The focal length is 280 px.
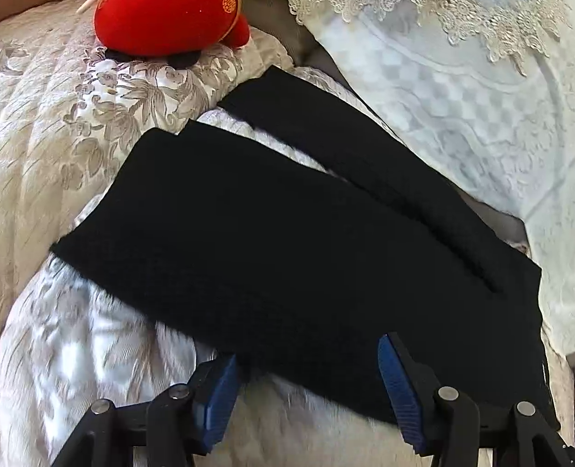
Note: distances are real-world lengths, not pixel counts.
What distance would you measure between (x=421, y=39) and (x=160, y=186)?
1.289ft

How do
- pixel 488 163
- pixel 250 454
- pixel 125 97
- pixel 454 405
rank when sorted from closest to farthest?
pixel 454 405 < pixel 250 454 < pixel 125 97 < pixel 488 163

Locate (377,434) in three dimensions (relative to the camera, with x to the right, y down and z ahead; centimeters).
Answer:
(4.2, 9.7, 10.7)

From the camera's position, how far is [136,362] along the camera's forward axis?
0.265 ft

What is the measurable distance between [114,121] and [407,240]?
222mm

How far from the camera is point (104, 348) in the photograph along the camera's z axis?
0.078 metres

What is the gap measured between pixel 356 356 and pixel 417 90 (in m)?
0.379

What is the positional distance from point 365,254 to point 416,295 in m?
0.047

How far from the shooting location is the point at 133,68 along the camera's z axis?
172mm

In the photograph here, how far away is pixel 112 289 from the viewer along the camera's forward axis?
9.1 centimetres

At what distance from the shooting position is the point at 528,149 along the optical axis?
1.090 ft

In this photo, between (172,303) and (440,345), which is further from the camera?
(440,345)

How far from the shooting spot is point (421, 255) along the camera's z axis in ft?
0.647

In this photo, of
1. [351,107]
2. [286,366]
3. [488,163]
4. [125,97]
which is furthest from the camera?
[488,163]

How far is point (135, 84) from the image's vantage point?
166mm

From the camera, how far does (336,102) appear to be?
28.9cm

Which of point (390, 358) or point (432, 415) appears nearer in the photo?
point (432, 415)

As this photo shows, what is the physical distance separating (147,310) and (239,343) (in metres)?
0.038

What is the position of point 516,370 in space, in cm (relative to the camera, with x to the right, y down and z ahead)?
(23.4, 13.6, 19.3)

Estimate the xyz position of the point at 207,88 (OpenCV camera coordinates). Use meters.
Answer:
(-0.073, -0.131, 0.223)

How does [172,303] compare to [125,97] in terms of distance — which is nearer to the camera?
[172,303]

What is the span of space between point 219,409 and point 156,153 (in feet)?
0.410

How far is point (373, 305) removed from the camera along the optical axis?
0.149 m
